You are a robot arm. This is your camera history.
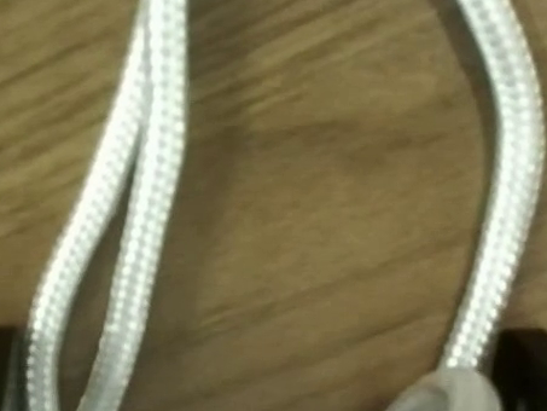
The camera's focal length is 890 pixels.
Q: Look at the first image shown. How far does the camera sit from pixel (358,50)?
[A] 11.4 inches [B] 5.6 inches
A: B
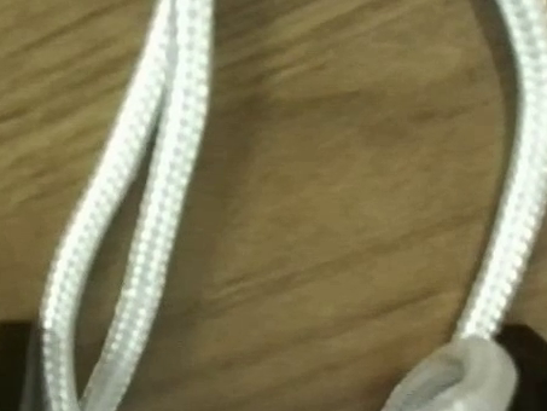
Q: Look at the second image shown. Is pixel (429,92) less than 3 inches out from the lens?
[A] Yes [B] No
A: B
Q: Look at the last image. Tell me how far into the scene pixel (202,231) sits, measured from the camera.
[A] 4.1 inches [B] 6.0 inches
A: B
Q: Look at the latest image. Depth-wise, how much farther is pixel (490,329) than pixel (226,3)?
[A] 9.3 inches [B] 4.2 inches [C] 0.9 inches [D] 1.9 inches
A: C
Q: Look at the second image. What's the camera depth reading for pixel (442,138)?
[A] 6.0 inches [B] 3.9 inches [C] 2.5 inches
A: A
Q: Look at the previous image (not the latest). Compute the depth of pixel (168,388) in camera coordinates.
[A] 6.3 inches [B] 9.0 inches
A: A
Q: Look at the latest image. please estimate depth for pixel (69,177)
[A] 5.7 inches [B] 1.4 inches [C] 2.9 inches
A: A
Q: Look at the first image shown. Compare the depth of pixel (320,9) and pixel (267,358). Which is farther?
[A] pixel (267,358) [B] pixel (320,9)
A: A
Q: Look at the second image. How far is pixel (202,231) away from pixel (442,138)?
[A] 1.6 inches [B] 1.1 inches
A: A
